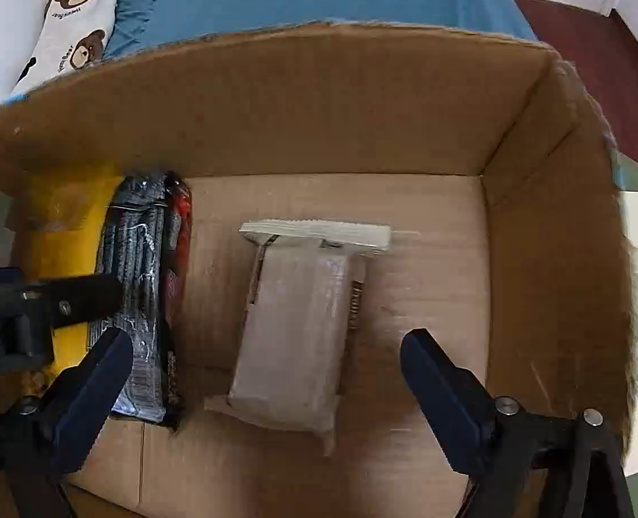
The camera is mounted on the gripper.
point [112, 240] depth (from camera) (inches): 7.1
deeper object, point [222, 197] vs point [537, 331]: point [222, 197]
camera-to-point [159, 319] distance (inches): 6.7
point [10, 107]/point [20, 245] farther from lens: point [20, 245]
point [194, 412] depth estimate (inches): 7.3
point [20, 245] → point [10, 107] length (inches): 4.7
